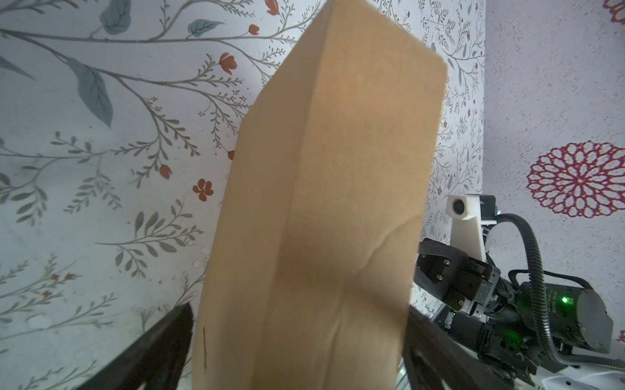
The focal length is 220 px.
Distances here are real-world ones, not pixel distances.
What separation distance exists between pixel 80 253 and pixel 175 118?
0.105m

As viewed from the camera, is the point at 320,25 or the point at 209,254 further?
the point at 209,254

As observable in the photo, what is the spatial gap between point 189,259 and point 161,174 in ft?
0.220

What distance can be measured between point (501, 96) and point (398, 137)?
2.413ft

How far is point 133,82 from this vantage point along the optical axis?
14.9cm

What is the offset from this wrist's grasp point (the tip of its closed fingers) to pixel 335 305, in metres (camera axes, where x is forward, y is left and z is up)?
(-0.023, -0.012, 0.016)

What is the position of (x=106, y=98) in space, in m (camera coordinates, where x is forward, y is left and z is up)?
(0.142, 0.123, 0.058)

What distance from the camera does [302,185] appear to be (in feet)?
0.218

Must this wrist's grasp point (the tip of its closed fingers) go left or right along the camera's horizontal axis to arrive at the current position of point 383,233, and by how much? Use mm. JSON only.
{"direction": "right", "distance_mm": 30}

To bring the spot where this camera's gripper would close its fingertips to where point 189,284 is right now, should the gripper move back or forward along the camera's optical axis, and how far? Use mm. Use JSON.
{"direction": "forward", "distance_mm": 84}

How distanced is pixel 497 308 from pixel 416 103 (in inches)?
12.81

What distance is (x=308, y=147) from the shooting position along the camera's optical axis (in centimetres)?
6.7

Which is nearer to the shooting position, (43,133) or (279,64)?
(43,133)

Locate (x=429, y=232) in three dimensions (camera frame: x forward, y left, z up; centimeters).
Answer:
(41.0, -24.9, -7.0)

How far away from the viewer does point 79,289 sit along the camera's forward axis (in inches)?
5.60

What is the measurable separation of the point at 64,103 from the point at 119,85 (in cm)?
3.1

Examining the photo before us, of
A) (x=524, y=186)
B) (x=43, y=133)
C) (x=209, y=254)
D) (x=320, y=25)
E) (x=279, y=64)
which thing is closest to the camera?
(x=320, y=25)

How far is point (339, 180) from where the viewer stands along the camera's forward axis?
7.1 centimetres

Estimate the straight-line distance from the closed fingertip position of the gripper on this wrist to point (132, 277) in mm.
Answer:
134

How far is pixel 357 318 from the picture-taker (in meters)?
0.075

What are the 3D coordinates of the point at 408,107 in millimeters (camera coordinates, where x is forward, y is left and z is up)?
(79, -40, 29)

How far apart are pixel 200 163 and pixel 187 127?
1.07 inches

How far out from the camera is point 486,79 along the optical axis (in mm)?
581

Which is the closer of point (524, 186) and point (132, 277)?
point (132, 277)

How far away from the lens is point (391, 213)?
0.257 ft

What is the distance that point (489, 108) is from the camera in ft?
1.952

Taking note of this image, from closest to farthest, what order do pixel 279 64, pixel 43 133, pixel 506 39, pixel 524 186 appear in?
pixel 43 133, pixel 279 64, pixel 506 39, pixel 524 186
